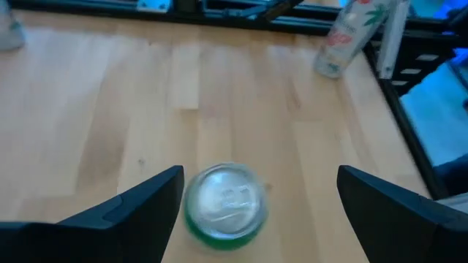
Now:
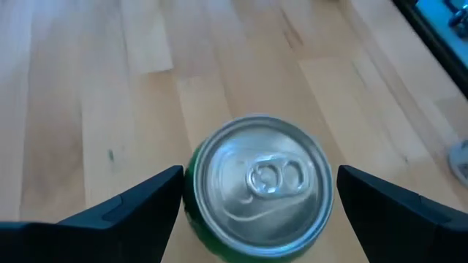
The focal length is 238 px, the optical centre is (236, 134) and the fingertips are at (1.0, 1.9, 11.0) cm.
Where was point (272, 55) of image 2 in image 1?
[273, 112]
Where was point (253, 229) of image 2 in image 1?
[220, 225]
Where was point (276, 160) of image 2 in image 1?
[235, 189]
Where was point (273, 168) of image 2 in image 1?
[233, 193]
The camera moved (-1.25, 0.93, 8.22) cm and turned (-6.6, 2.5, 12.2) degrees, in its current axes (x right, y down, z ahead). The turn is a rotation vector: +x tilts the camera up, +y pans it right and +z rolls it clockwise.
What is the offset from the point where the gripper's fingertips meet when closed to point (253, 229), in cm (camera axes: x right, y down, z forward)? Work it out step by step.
In image 1: (220, 225)
Lens distortion: small
Without the rotation = (220, 225) rotated by (6.6, -2.5, -12.2) degrees = (226, 197)
Shift in y = 197 - 229 = -32 px
Pixels from centre = 197 - 134 = 63 px
Depth = (focal length * move down - pixels from centre * move ahead) / shift = (238 * 0.93 - 63 * 8.22) / (-32) = (221.34 - 517.86) / (-32) = -296.52 / (-32) = 9.3 cm
Right of the camera = (x - centre x) * depth / focal length = (253 - 236) * 9.3 / 238 = 0.7 cm
Down from the camera = (y - centre y) * depth / focal length = (229 - 134) * 9.3 / 238 = 3.7 cm
Offset = (right, down, depth) - fingertips = (0.7, 3.7, 9.3) - (1.0, 1.9, 11.0) = (-0.3, 1.8, -1.7) cm
Is that point where the fingertips would close? maybe
